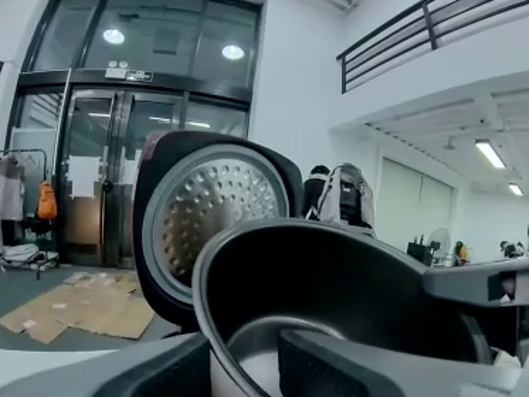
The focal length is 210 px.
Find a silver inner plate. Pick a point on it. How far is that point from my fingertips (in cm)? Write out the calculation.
Where the fingertips would meet: pixel (256, 328), depth ≈ 11.0 cm
Silver inner plate: pixel (220, 186), depth ≈ 27.4 cm
Forward = object depth − fingertip depth = 27.4 − 11.0 = 16.4 cm
Right of the fingertips ≈ -3.5 cm
Down from the fingertips ≈ -11.0 cm
Straight-line distance = √(forward² + right² + down²) = √(16.4² + (-3.5)² + (-11.0)²) = 20.1 cm
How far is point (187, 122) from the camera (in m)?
2.671
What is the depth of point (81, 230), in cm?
250.3
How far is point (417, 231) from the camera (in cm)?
378.7
